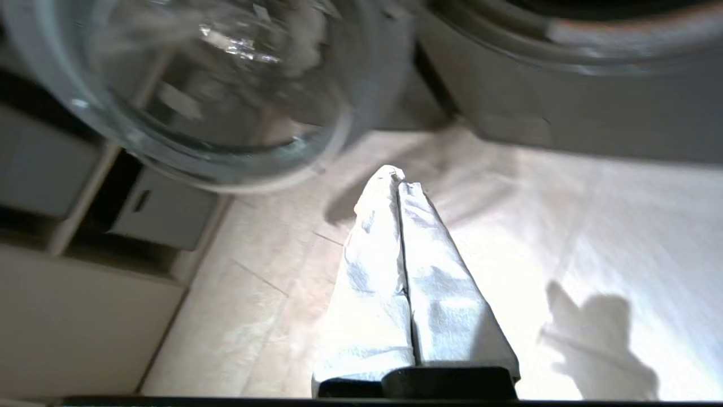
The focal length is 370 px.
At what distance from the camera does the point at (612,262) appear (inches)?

27.2 inches

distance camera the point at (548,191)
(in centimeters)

80.8 centimeters

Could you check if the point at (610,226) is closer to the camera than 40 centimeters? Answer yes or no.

no

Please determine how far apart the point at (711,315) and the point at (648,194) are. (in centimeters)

22.9 centimeters

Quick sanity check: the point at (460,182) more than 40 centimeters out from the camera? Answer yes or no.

yes

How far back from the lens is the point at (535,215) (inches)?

31.7 inches

